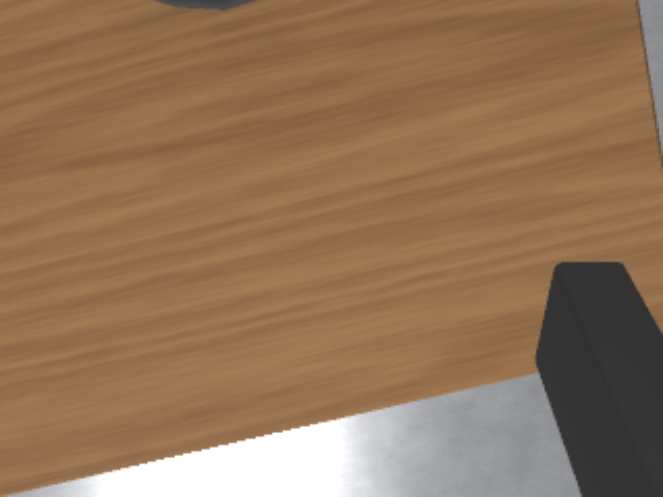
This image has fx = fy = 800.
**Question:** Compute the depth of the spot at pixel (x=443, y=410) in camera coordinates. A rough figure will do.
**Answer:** 1.11 metres

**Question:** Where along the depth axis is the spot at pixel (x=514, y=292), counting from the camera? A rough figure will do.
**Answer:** 0.33 metres

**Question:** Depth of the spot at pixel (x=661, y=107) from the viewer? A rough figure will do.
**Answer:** 1.00 metres

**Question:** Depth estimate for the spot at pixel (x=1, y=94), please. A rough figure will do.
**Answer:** 0.29 metres

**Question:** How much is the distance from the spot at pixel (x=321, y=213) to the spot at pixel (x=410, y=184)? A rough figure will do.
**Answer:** 0.04 metres

